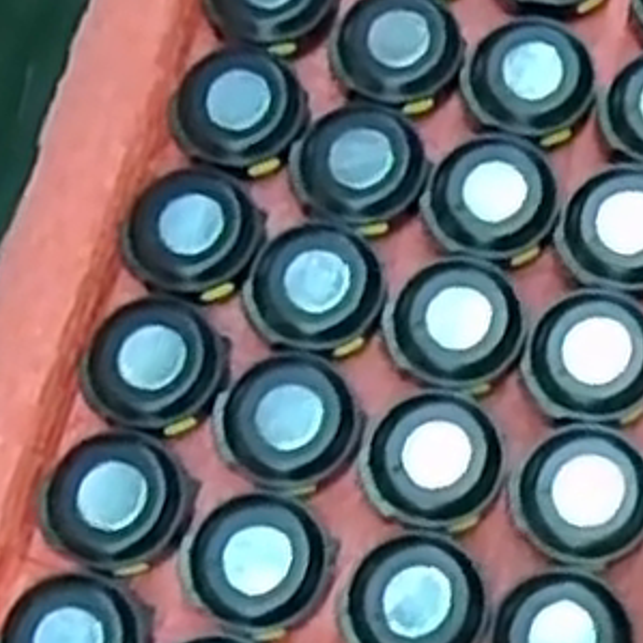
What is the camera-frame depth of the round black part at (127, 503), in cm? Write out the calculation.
Edge pixels: (41, 502), (192, 502)
Physical size parallel to the image plane ~ 3.2 cm
Size in the image = 192 - 41 = 151 px
Focal length ~ 1440 px
Distance = focal length * physical size / size in the image = 1440 * 3.2 / 151 = 30.5 cm
